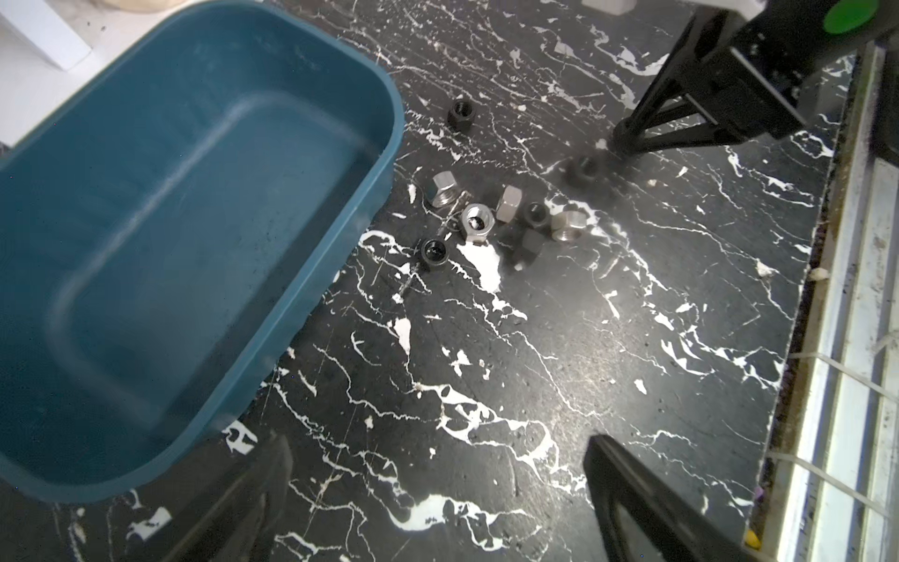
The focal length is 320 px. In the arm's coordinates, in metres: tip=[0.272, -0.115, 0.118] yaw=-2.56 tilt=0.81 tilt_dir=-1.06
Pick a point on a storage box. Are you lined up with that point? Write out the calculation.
Storage box: at (145, 243)
Going straight down, the gripper lands at: (428, 419)
Offset right in the image ≈ -0.194 m
Offset up in the image ≈ 0.105 m
Image right, in the arm's axes = (cos(yaw), sin(yaw)) = (cos(-2.56), sin(-2.56)) = (-0.836, -0.549)
Image up, in the arm's axes = (-sin(yaw), cos(yaw)) = (0.549, -0.836)
Move = offset right * image right + offset up * image up = -0.194 * (-0.836, -0.549) + 0.105 * (0.549, -0.836) = (0.220, 0.019) m
Target = tip + move = (0.272, -0.115) + (0.220, 0.019) = (0.492, -0.096) m
Distance to move = sqrt(0.220^2 + 0.019^2) = 0.221 m
Lined up (within 0.02 m)? 0.221 >= 0.02, so no
